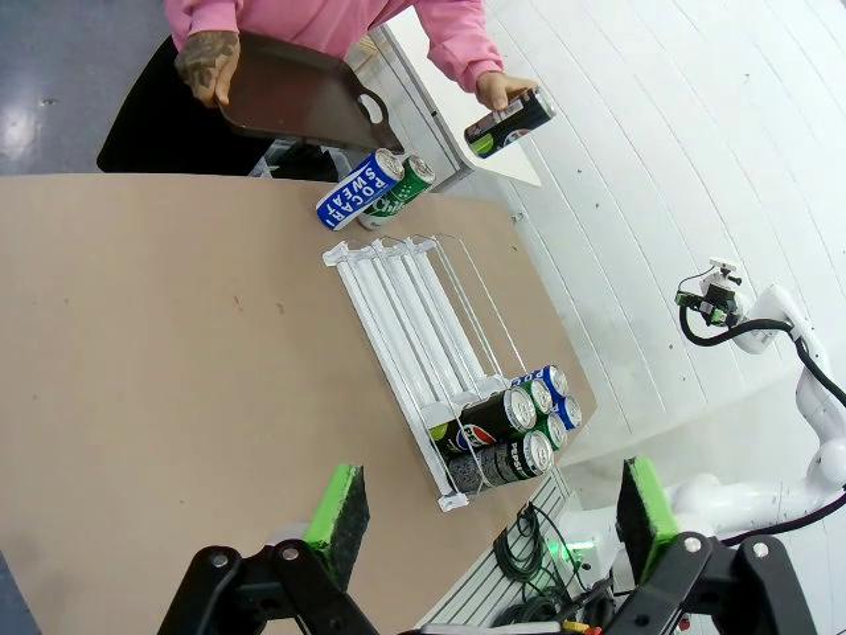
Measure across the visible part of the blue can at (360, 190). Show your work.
True span ~ 4.9 cm
Edge pixels: (348, 176), (371, 203)
Span in the image = sqrt((371 - 348)**2 + (203 - 176)**2) = 35 px
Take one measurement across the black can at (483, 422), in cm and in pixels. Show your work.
True span ~ 5.0 cm
Edge pixels: (476, 405), (492, 443)
Span in the image = sqrt((492 - 476)**2 + (443 - 405)**2) = 41 px
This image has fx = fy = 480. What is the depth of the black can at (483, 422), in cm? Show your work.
Distance from the camera = focal length * true span / span in the image = 480 * 5.0 / 41 = 58.5 cm
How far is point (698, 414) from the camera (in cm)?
178.8
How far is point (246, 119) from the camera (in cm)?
62.4
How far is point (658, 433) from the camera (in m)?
1.922
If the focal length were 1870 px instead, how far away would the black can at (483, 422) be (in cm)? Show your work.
Distance from the camera = focal length * true span / span in the image = 1870 * 5.0 / 41 = 228.0 cm
